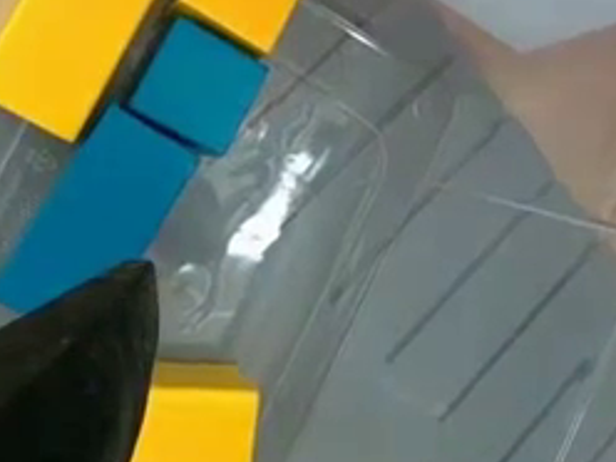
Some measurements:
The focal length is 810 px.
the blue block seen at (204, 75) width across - 3.2 cm
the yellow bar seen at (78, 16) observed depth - 21.8 cm
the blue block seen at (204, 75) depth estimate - 24.5 cm
